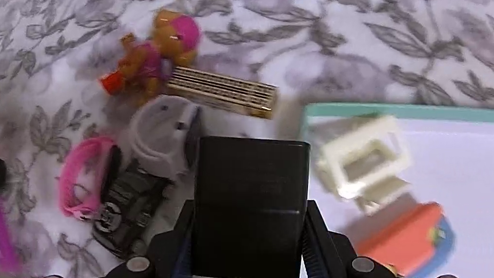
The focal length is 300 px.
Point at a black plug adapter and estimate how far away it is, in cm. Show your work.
Location: (253, 185)
Edges: (195, 205), (305, 213)
Apparent size = √((305 - 195)² + (213 - 205)²) = 110 px
Physical size ≈ 3.8 cm
Distance = focal length × physical size / apparent size = 300 × 3.8 / 110 = 10.4 cm
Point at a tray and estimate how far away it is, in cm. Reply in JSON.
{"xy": [483, 163], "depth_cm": 16.9}
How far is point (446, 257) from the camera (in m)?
0.13
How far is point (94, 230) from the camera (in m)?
0.16
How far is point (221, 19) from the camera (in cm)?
25.9
